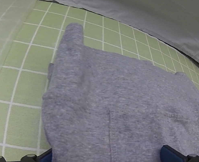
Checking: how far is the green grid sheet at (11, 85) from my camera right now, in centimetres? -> 17.0 centimetres.
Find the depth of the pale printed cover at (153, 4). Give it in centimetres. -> 31.4 centimetres.
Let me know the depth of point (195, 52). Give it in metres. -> 0.404 metres.
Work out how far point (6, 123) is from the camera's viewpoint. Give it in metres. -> 0.144 metres.
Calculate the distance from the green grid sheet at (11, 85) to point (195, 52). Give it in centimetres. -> 48.0 centimetres.
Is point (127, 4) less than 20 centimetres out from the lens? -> No.
